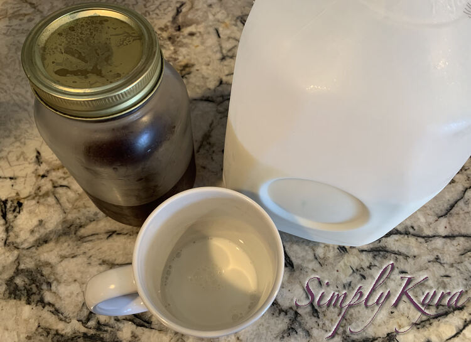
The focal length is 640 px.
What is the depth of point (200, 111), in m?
0.49
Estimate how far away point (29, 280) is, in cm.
42.4
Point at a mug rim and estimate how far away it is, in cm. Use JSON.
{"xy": [252, 315], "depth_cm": 33.6}
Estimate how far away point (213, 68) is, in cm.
51.2
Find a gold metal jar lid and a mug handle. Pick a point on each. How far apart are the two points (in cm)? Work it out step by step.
Gold metal jar lid: pixel (93, 60), depth ≈ 34.0 cm
Mug handle: pixel (113, 293), depth ≈ 35.0 cm
Offset in the image plane ≈ 12.6 cm
Depth offset = 35.0 - 34.0 = 1.0 cm
Straight-line distance = √(offset in the image plane² + depth offset²) = √(12.6² + 1.0²) = 12.6 cm
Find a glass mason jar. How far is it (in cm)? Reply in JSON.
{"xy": [112, 106], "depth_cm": 33.2}
